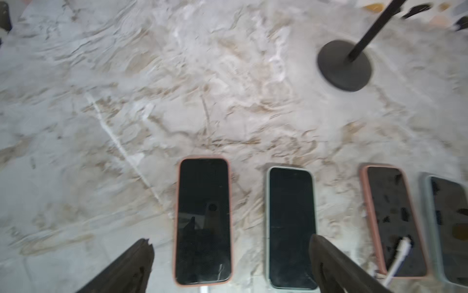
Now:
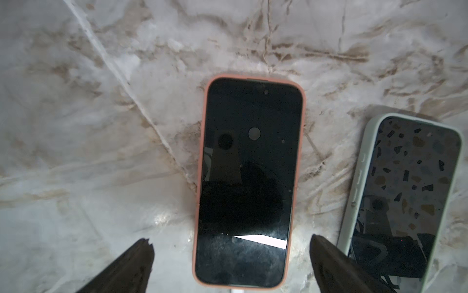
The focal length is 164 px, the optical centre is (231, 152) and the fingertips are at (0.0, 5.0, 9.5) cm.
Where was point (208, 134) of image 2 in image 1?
[180, 188]
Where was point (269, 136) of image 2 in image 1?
[213, 184]
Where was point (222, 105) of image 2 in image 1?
[187, 172]
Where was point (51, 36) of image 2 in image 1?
[98, 149]
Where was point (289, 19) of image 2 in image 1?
[219, 129]
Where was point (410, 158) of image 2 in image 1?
[289, 187]
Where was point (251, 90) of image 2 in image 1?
[202, 163]
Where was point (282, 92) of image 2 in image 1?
[217, 162]
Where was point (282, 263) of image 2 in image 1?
[229, 262]
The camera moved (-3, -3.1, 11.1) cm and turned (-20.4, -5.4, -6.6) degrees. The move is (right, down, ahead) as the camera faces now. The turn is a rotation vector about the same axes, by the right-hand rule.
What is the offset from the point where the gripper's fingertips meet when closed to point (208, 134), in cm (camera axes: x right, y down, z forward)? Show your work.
Same point in image 1: (180, 188)
Lens distortion: small, but non-square pixels can throw off triangulation
Depth ≈ 11.6 cm
Right of the camera = (x - centre x) · depth / focal length = (208 - 231) · 11.6 / 164 = -1.6 cm
Down from the camera = (y - centre y) · depth / focal length = (134 - 152) · 11.6 / 164 = -1.3 cm
Offset = (right, down, depth) - fingertips = (-1.6, -1.3, 11.6) - (0.0, 5.0, 9.5) = (-1.6, -6.3, 2.1) cm
If I closed now, would that point be between the fingertips? no
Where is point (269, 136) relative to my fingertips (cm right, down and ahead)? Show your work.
Same point in image 1: (213, 184)
Lens distortion: small
Corrected for the turn = (213, 184) rotated by (20.4, 5.4, 6.6) degrees = (229, 124)
Disparity in x = 229 - 269 = -40 px
Pixels from centre = 229 - 231 = -2 px
Depth = (focal length · move right - pixels from centre · move ahead) / disparity = (164 · (-3) - (-2) · 11.1) / (-40) = (-492 - (-22.2)) / (-40) = -469.8 / (-40) = 11.7 cm
Right of the camera = (x - centre x) · depth / focal length = (269 - 231) · 11.7 / 164 = 2.7 cm
Down from the camera = (y - centre y) · depth / focal length = (136 - 152) · 11.7 / 164 = -1.1 cm
Offset = (right, down, depth) - fingertips = (2.7, -1.1, 11.7) - (0.0, 5.0, 9.5) = (2.7, -6.1, 2.2) cm
If I closed now, would that point be between the fingertips? no
